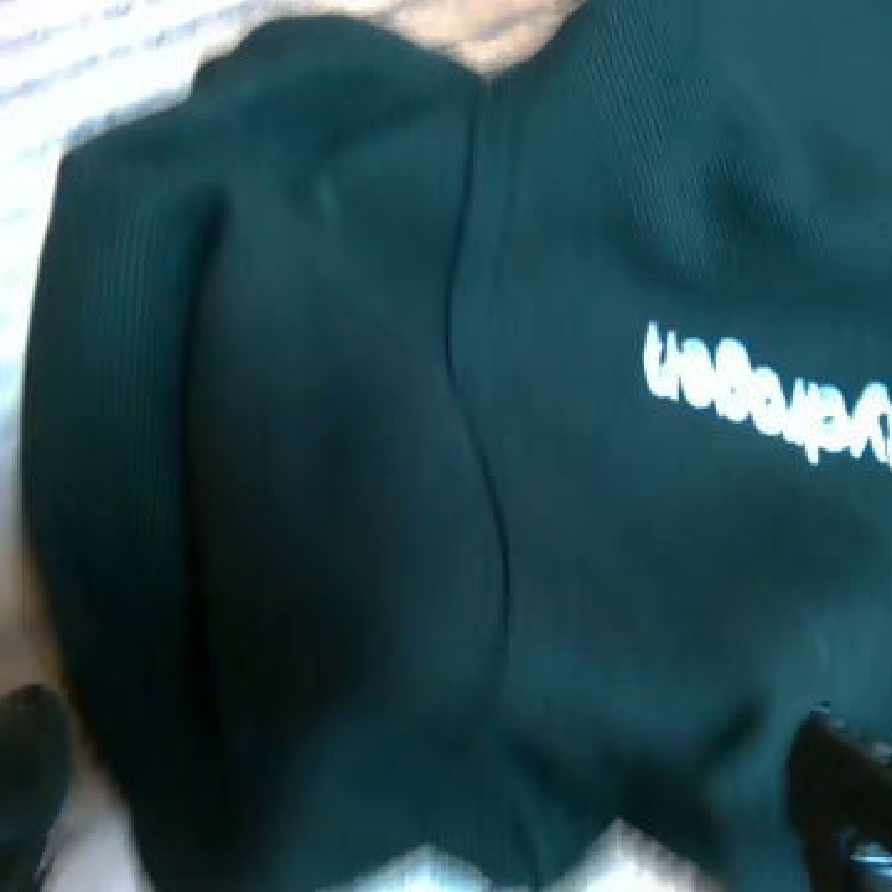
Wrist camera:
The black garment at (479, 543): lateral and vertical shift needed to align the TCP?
right 8 mm / up 1 mm
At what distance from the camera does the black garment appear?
approx. 130 mm
